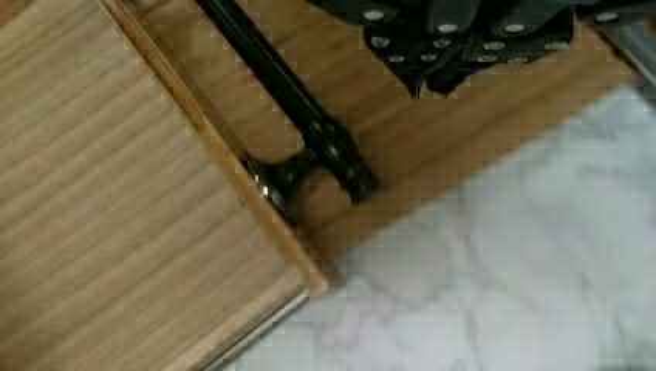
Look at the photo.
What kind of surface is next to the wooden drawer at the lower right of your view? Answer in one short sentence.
A marble-patterned surface is next to the wooden drawer.
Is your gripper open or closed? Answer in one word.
Closed
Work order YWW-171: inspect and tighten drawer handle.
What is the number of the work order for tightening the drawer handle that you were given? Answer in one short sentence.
The work order number is YWW-171.
How far back from the lens is the spot at x=271, y=178, in centimeters?
Somewhere near 29.0 cm.
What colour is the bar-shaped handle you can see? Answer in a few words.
It is black.
